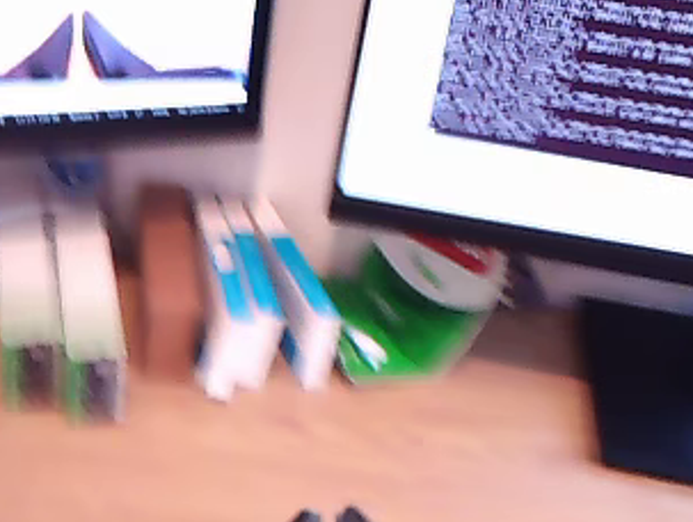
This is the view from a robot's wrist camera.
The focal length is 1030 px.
Question: Which is the far one, the surface at (21, 195) or the surface at (197, 484)?
Answer: the surface at (21, 195)

Question: Does the camera see the surface at (106, 459) at a greater distance than the surface at (273, 17)?
Answer: nope

Question: i need the depth for the surface at (296, 330)
Answer: 61.9 centimeters

Question: How far off is the surface at (401, 115) from whoever took this picture?
Answer: 55.2 centimeters

Question: Calculate the distance from the surface at (570, 259) to the surface at (21, 195).
Answer: 35.4 centimeters

Question: Along the viewing direction, how far away is the surface at (570, 259)?
Answer: 57.8 centimeters

